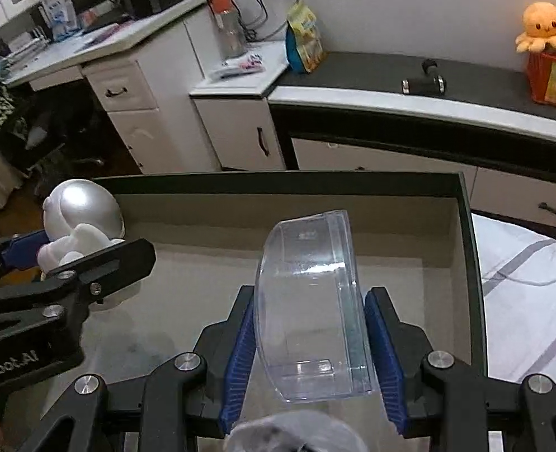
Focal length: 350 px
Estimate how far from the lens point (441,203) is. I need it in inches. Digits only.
7.5
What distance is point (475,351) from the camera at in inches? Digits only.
4.8
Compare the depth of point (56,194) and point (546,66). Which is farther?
point (546,66)
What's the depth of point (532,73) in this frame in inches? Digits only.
29.4
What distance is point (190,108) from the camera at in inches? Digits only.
44.9
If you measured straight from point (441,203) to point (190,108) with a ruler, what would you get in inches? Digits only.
43.6
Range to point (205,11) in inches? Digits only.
41.5
